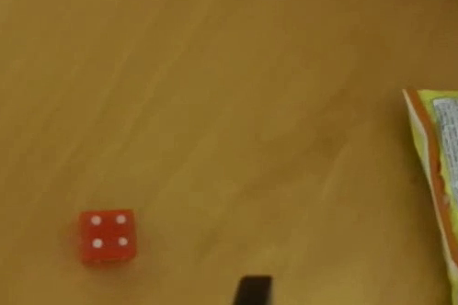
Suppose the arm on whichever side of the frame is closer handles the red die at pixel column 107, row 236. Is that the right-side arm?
no
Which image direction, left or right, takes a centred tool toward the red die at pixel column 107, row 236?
left
